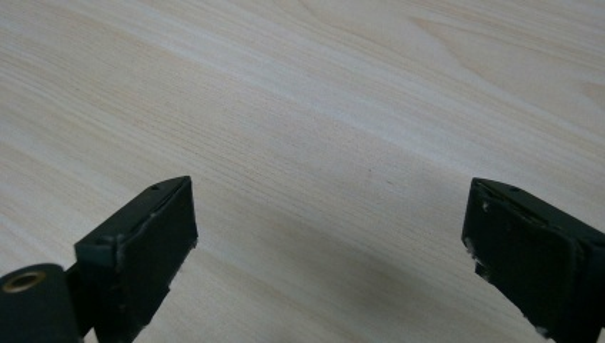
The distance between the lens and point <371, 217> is 14.0cm.
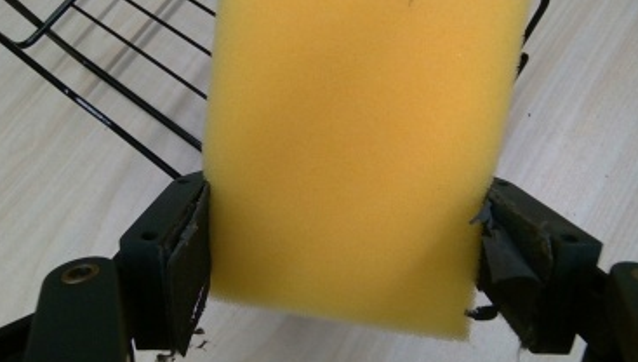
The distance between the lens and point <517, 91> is 19.8cm.
